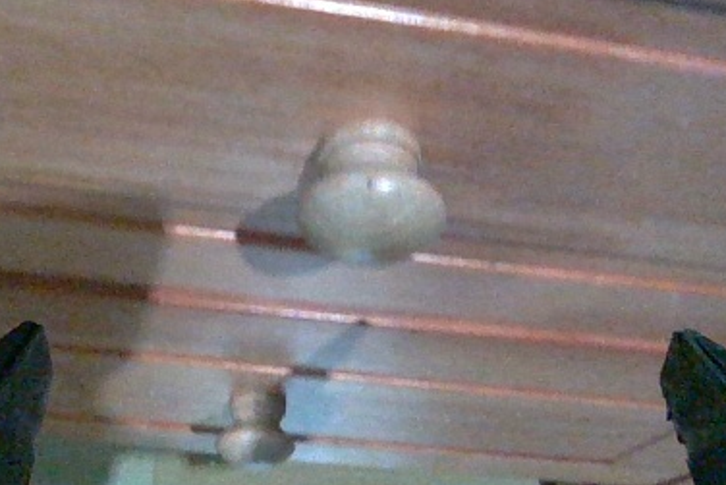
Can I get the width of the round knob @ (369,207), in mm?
About 21 mm.

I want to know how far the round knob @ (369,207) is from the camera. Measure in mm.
That's 119 mm.

